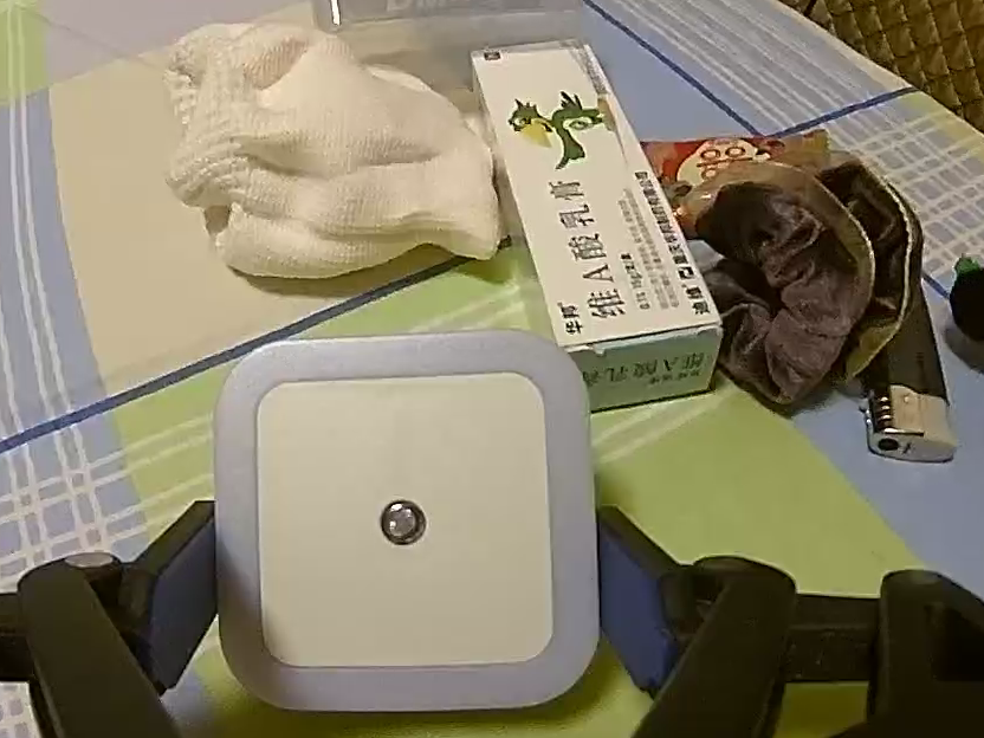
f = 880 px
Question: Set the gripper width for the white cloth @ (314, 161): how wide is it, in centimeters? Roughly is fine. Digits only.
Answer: 9

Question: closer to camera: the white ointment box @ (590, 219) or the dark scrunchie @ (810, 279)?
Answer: dark scrunchie

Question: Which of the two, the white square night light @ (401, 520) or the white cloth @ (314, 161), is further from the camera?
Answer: white cloth

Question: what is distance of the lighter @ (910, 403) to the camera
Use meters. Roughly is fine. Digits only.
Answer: 0.19

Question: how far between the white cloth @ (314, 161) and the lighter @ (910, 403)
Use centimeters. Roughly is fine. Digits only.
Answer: 16

